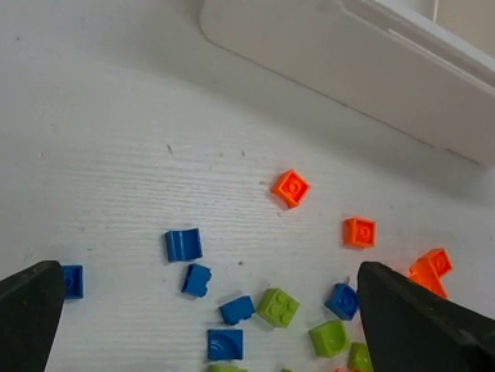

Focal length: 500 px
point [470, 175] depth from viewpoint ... 36.2 cm
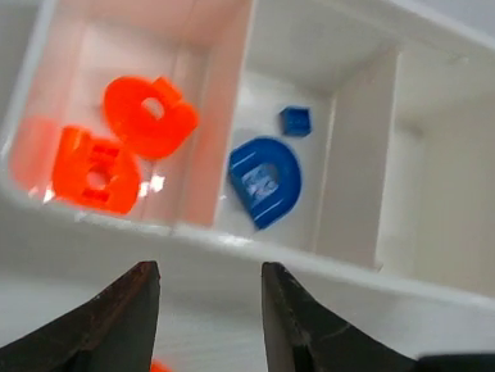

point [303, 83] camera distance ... 32.4 cm
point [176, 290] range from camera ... 27.4 cm
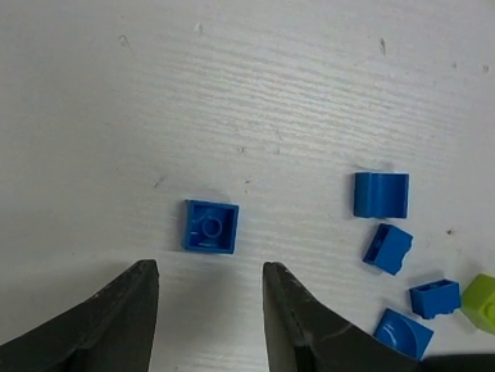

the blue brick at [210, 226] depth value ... 16.0 cm
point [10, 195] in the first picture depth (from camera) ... 23.4 cm
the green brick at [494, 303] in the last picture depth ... 18.1 cm
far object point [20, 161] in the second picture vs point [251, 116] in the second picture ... point [251, 116] in the second picture
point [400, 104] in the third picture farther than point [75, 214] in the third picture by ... 2.8 cm
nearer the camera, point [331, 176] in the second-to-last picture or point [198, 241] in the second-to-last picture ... point [198, 241] in the second-to-last picture
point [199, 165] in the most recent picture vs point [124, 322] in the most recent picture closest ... point [124, 322] in the most recent picture
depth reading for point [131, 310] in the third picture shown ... 10.7 cm
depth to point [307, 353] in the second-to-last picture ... 7.9 cm
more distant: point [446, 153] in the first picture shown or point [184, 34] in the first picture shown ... point [446, 153] in the first picture shown
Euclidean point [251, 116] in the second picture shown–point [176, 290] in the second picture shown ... 11.4 cm
